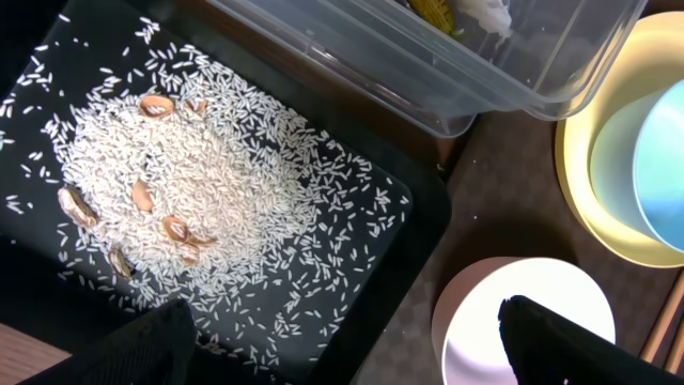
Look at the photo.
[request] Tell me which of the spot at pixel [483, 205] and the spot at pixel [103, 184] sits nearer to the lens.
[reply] The spot at pixel [103, 184]
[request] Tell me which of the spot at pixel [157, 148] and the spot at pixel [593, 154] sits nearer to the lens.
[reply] The spot at pixel [157, 148]
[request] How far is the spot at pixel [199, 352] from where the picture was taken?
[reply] About 23.1 cm
